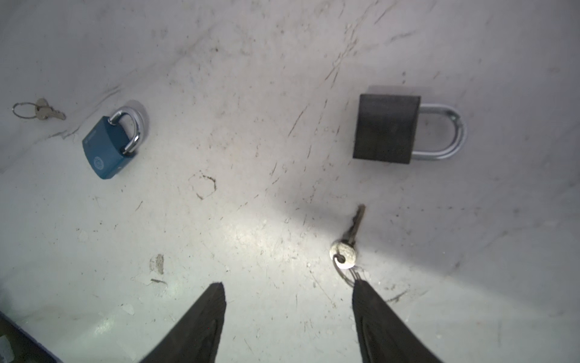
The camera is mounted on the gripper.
Weighing the small key at pixel (45, 111) against the black padlock at pixel (387, 119), the one closer to the hand is the black padlock.
